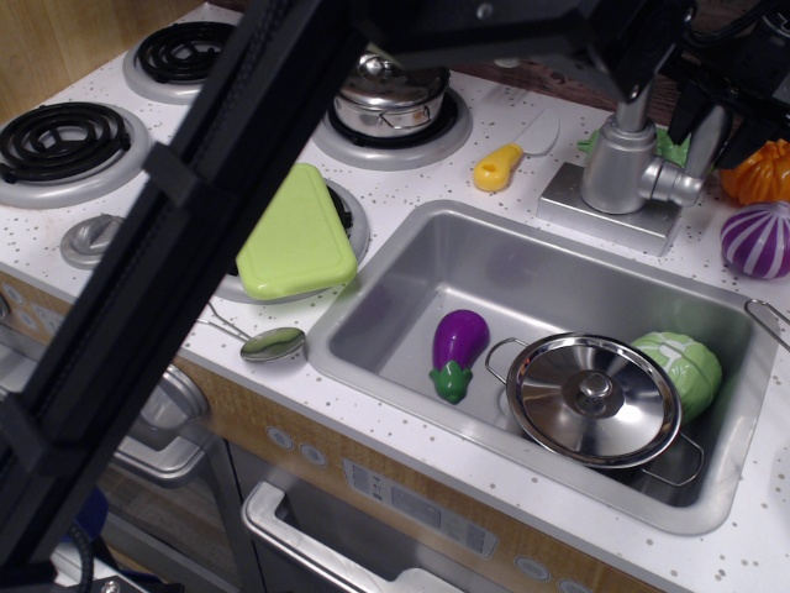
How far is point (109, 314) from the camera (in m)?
0.18
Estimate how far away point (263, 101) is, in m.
0.17
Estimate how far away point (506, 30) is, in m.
0.16
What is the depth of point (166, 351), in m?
0.19
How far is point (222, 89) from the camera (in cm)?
17.2
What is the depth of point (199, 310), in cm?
18.6
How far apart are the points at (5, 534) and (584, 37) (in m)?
0.18
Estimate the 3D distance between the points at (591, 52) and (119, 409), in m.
0.14
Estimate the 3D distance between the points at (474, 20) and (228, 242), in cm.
7.6
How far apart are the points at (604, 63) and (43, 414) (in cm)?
15.7
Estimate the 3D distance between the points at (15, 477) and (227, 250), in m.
0.07
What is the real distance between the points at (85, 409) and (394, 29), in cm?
11.5
